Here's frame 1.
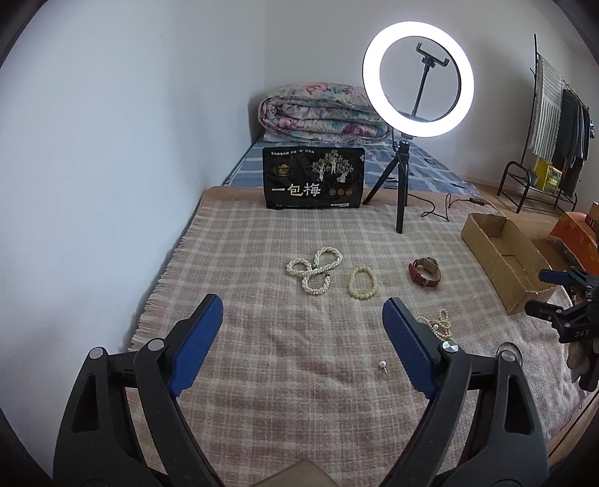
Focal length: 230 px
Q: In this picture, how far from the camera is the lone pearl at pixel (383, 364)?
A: 24.7 centimetres
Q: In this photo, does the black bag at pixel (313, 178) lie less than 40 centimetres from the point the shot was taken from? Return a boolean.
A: False
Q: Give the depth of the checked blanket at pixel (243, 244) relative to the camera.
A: 43.8 centimetres
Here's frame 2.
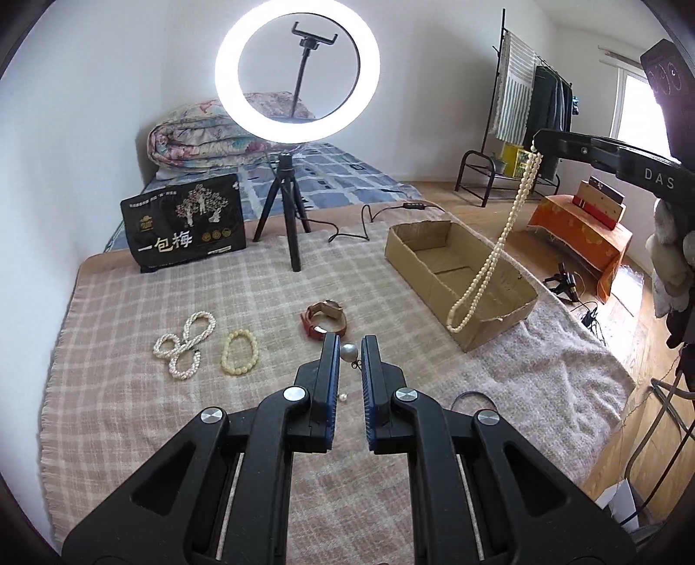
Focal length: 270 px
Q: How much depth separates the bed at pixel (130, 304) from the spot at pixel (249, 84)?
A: 81.3 centimetres
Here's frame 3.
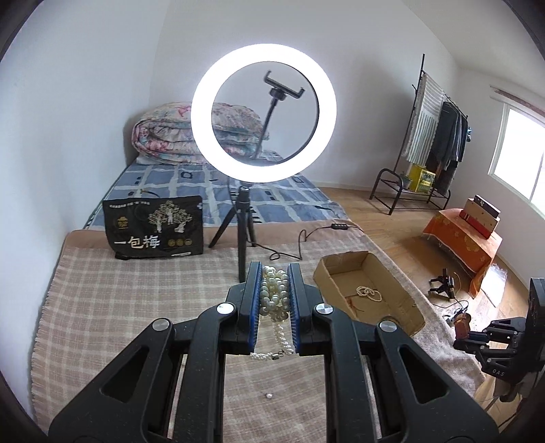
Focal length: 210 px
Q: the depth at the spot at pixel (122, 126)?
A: 75.3 centimetres
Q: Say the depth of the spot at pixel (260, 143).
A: 36.3 centimetres
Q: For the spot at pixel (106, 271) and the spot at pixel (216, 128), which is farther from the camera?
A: The spot at pixel (216, 128)
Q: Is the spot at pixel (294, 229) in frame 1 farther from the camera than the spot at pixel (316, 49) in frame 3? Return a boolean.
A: False
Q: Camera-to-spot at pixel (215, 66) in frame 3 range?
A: 24.7 centimetres
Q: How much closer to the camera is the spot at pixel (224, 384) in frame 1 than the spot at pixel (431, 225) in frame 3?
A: 119.0 centimetres
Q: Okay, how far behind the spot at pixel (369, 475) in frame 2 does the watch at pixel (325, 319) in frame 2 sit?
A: 16.7 centimetres
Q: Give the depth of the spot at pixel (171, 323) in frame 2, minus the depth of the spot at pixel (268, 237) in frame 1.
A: -12.6 centimetres
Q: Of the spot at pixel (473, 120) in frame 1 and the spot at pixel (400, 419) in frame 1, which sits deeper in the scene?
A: The spot at pixel (473, 120) in frame 1
